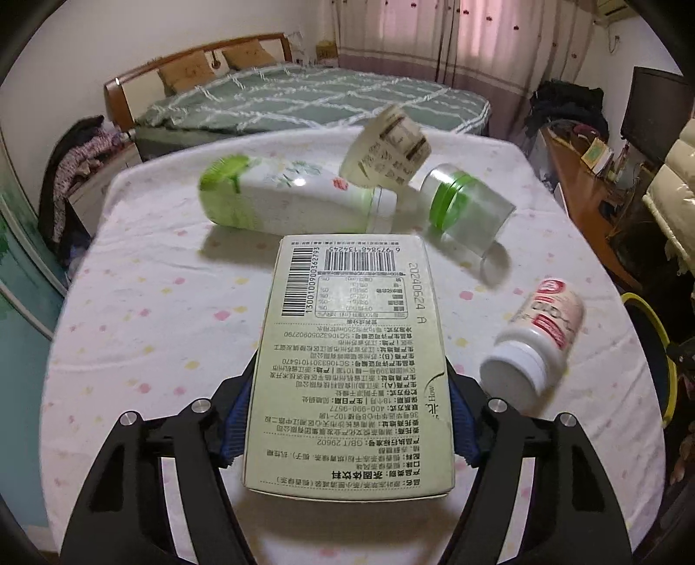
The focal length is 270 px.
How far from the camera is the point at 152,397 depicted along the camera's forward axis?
0.411 ft

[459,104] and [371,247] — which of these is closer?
[371,247]

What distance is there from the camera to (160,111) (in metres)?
1.172

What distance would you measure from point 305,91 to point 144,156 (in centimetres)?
114.9

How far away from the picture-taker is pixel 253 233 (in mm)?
210

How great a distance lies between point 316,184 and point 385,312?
10.9 centimetres

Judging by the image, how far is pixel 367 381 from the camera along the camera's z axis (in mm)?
89

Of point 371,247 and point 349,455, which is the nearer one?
point 349,455

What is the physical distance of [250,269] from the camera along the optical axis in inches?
7.38

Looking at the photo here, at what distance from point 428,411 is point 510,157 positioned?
381 mm

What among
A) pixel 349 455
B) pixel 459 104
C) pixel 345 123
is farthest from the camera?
pixel 459 104

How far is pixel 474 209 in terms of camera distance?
17.7cm

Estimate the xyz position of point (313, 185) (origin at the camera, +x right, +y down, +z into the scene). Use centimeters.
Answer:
(-2.1, -6.8, 17.1)

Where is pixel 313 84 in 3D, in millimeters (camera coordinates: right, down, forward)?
(-213, -1359, 1418)

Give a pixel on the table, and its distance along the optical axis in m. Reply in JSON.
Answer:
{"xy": [143, 313], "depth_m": 0.161}

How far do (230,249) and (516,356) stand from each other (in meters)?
0.207

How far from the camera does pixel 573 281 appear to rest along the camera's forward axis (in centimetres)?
19.0

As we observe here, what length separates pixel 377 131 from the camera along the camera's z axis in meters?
0.183
